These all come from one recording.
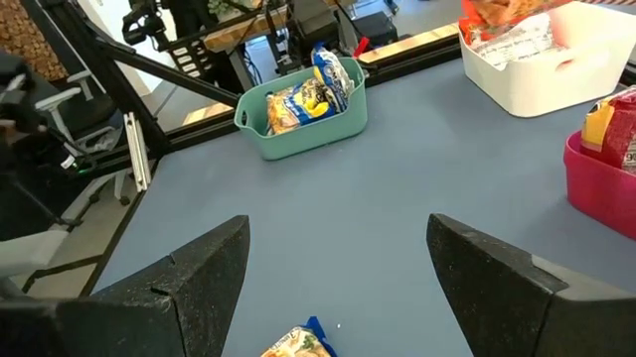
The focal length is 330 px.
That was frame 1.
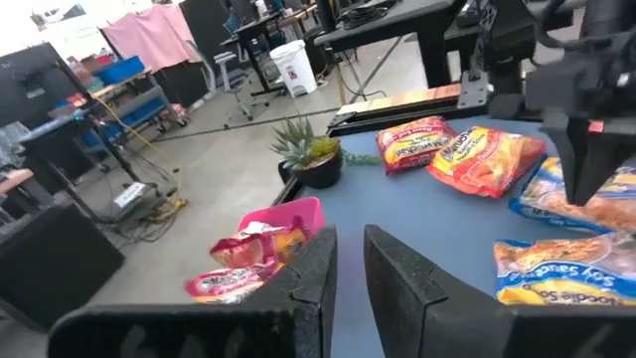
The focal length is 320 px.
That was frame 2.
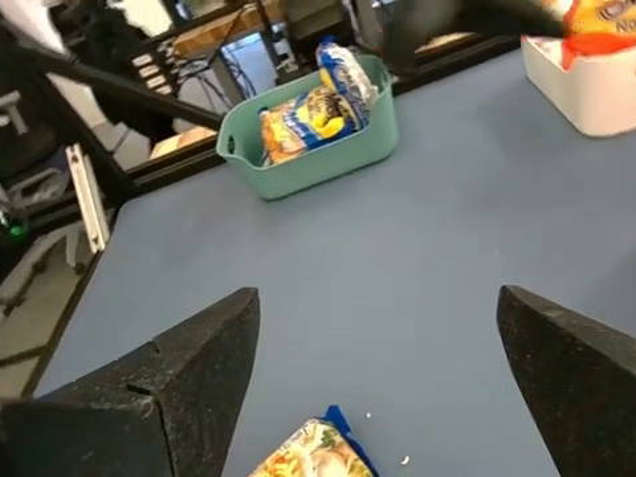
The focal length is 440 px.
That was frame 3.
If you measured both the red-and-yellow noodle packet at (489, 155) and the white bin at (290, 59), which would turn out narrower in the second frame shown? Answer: the red-and-yellow noodle packet
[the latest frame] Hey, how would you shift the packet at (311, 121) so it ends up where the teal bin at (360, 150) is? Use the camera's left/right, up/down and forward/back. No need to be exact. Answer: right: 2 inches, down: 1 inch, forward: 0 inches
